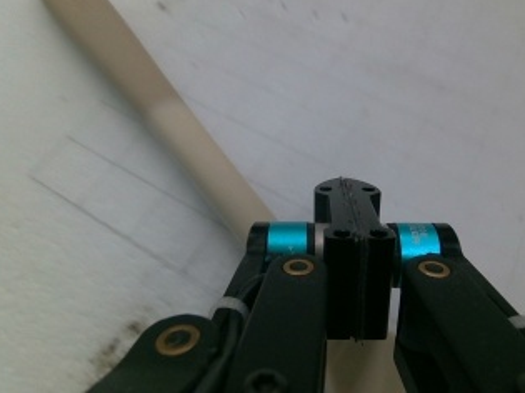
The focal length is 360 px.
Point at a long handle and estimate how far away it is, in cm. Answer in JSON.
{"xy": [85, 14], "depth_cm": 16.8}
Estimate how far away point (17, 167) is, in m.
0.13
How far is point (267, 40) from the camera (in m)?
0.17
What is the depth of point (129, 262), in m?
0.12
